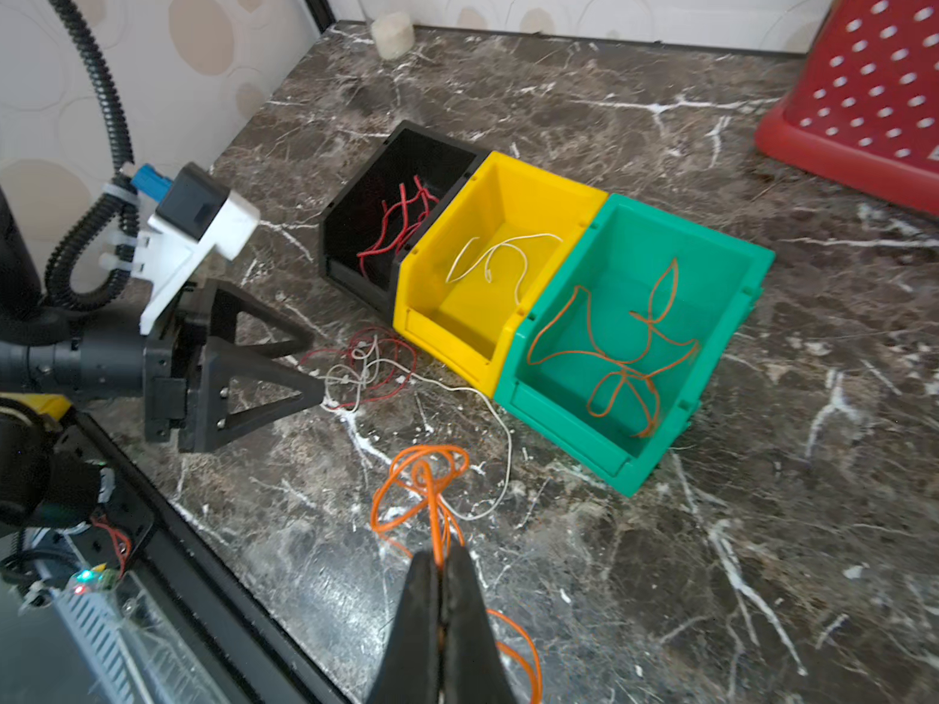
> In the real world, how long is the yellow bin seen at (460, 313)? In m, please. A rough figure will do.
Approximately 0.18 metres.
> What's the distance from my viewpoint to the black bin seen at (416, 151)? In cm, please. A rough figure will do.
I'd say 45 centimetres.
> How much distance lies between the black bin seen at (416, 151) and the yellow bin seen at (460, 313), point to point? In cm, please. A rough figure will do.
About 18 centimetres.
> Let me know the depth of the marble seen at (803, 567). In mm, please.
Depth: 264 millimetres.
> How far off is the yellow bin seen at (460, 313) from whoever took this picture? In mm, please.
Around 409 millimetres.
